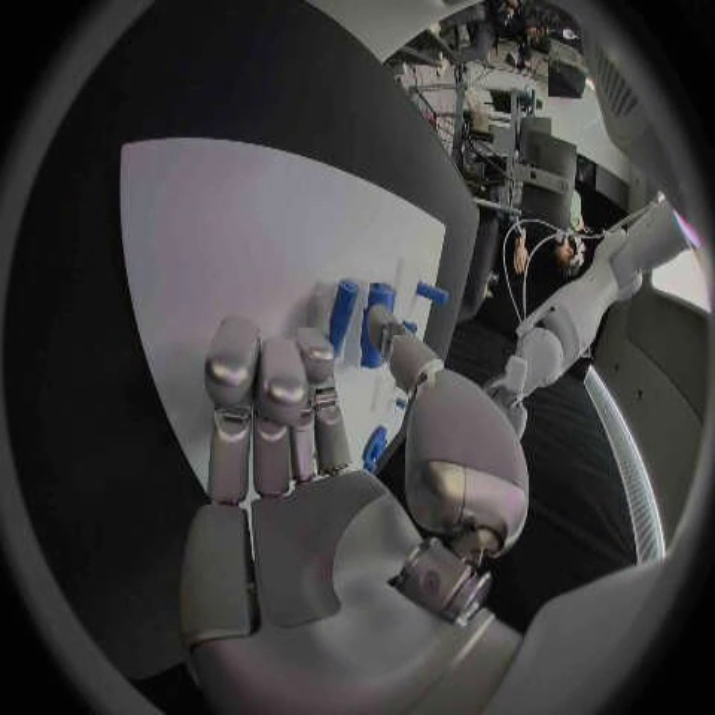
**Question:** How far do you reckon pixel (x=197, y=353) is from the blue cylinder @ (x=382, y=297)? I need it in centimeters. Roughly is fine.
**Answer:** 13

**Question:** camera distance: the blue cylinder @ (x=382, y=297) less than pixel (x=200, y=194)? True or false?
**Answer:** False

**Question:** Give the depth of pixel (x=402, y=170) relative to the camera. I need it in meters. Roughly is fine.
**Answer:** 0.17

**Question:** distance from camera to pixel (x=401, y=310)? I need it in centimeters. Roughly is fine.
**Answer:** 25

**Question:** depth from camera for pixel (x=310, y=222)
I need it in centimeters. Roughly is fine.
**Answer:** 11

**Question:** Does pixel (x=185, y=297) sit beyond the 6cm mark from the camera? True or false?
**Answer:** True

